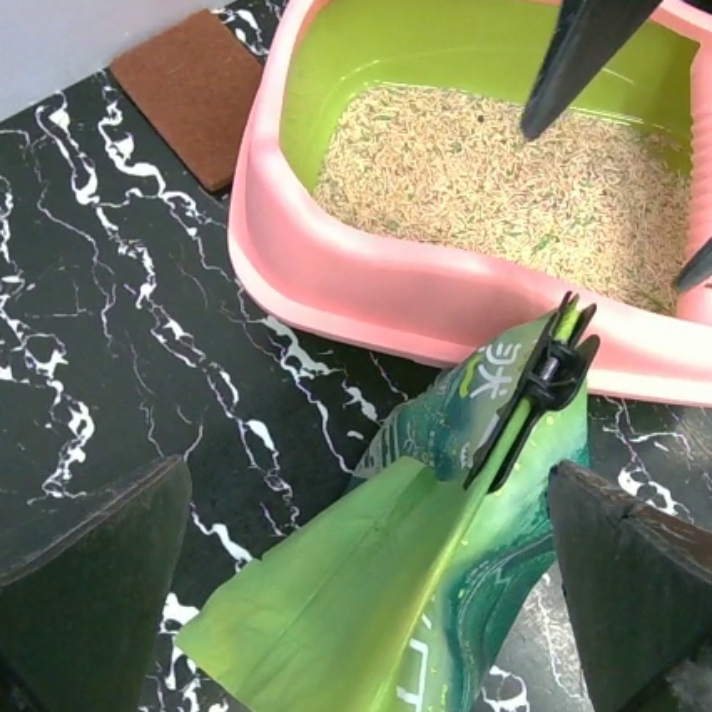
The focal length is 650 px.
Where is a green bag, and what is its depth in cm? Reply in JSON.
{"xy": [356, 637], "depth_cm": 22.7}
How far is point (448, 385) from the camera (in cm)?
33.4
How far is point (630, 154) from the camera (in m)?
0.503
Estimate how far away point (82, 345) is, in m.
0.466
